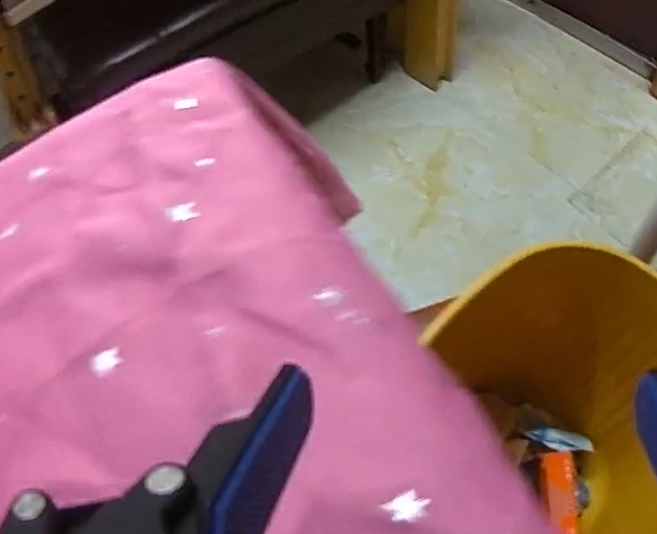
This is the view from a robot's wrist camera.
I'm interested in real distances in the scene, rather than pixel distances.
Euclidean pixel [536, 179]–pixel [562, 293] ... 922 mm
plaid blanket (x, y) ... Not visible
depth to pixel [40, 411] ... 176 mm
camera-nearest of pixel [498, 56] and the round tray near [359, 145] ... No round tray in this image
